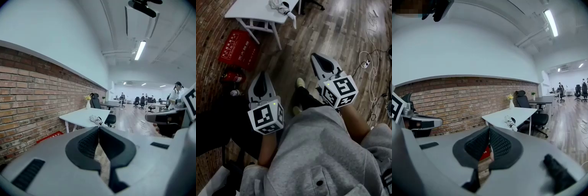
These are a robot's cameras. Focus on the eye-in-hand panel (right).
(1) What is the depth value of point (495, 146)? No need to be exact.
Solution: About 8 cm.
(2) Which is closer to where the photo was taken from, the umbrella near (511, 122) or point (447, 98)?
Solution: The umbrella near (511, 122).
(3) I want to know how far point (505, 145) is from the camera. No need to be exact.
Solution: About 6 cm.
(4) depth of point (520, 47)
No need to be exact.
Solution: About 176 cm.
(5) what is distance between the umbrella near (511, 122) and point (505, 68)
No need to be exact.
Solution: About 108 cm.
